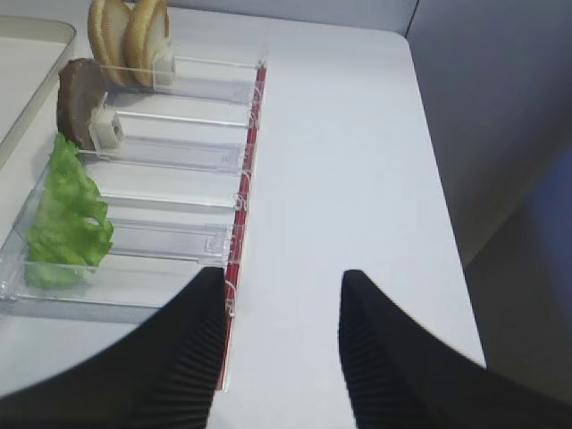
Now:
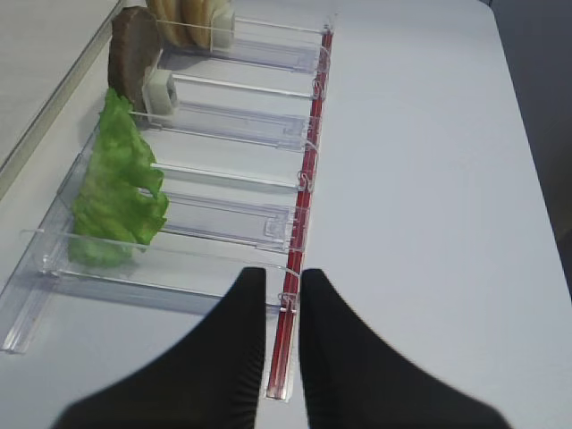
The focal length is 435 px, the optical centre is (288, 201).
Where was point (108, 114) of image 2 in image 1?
[57, 156]
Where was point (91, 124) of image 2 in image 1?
[43, 161]
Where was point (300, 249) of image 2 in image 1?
[237, 261]
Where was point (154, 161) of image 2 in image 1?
[99, 194]
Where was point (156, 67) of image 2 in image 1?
[102, 107]
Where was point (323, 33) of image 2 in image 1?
[257, 68]
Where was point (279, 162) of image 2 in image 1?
[218, 186]
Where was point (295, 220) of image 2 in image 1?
[233, 236]
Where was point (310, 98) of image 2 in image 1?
[246, 127]
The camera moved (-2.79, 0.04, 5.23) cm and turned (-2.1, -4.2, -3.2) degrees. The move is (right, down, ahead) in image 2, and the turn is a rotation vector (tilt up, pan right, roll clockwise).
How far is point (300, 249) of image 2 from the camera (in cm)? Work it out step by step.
Same point in image 1: (237, 261)
Lens distortion: small
Without the rotation = (237, 261) rotated by (2.1, 4.2, 3.2) degrees = (266, 242)
Parallax in x = 266 − 300 = -34 px
Pixels from centre = 266 − 288 = -22 px
Depth = (focal length × move right − pixels from centre × move ahead) ÷ parallax = (435 × (-2.79) − (-22) × 5.23) ÷ (-34) = (-1213.65 − (-115.06)) ÷ (-34) = -1098.59 ÷ (-34) = 32.3 cm
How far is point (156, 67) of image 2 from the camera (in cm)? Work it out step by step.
Same point in image 1: (102, 107)
Lens distortion: small
Without the rotation = (102, 107) rotated by (2.1, 4.2, 3.2) degrees = (143, 84)
Parallax in y = 84 − 67 = 17 px
Pixels from centre = 84 − 201 = -117 px
Depth = (focal length × move down − pixels from centre × move ahead) ÷ parallax = (435 × 0.04 − (-117) × 5.23) ÷ 17 = (17.4 − (-611.91)) ÷ 17 = 629.31 ÷ 17 = 37.0 cm
